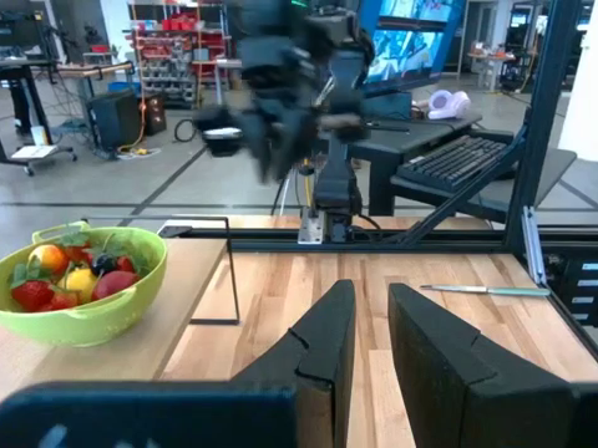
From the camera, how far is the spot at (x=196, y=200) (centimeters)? 269.4 cm
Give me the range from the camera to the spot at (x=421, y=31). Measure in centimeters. 98.4 cm
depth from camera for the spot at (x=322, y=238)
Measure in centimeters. 69.8 cm
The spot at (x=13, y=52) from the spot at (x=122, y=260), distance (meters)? 3.765 m
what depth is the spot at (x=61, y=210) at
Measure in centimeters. 260.4 cm
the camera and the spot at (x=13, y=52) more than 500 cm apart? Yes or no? no
